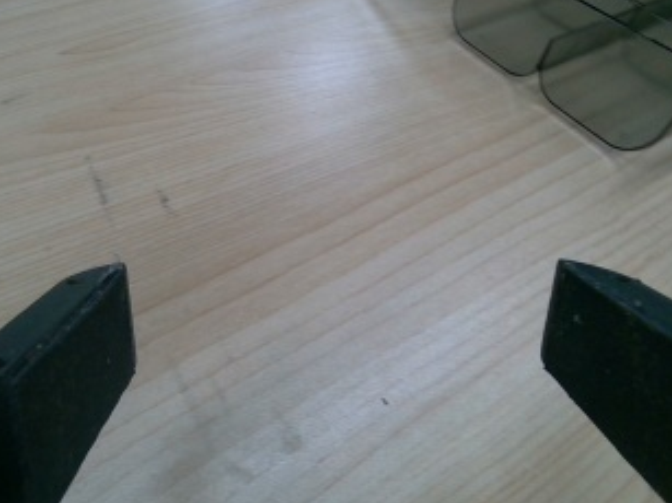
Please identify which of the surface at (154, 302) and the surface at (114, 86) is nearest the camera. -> The surface at (154, 302).
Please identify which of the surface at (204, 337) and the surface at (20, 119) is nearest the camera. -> The surface at (204, 337).
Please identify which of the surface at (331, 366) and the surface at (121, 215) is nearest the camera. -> The surface at (331, 366).
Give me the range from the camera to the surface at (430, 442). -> Around 137 millimeters.
